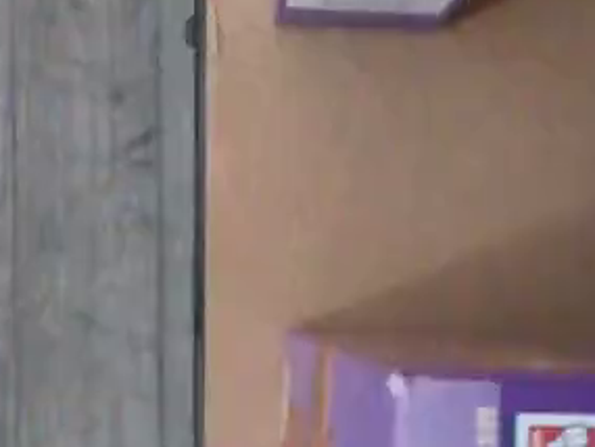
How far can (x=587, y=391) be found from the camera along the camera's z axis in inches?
5.91

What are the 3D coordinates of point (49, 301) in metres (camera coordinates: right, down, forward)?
(-0.082, 0.026, 0.414)

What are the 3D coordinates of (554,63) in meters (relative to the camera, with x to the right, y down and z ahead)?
(0.072, -0.045, 0.359)

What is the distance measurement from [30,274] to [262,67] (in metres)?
0.115

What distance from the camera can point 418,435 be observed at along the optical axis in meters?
0.149

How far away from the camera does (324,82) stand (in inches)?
13.99

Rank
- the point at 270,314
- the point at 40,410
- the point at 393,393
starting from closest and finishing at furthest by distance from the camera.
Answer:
1. the point at 393,393
2. the point at 270,314
3. the point at 40,410

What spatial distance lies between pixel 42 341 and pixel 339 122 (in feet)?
0.427

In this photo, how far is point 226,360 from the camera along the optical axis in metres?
0.349

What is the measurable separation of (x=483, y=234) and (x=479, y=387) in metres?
0.209

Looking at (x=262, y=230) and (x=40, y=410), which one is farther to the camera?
(x=40, y=410)

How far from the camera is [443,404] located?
5.88 inches

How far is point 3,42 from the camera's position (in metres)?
0.417

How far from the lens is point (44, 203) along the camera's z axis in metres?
0.416

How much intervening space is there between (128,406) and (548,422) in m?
0.281

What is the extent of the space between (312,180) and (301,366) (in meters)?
0.090

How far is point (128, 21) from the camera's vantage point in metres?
0.421

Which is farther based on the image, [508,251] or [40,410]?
[40,410]

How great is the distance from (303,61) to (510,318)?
93 mm

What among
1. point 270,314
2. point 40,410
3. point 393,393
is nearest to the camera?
point 393,393

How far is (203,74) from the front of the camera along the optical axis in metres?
0.357

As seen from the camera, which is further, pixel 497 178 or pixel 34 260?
pixel 34 260

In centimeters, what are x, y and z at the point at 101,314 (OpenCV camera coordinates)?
(-6.5, 3.0, 41.5)
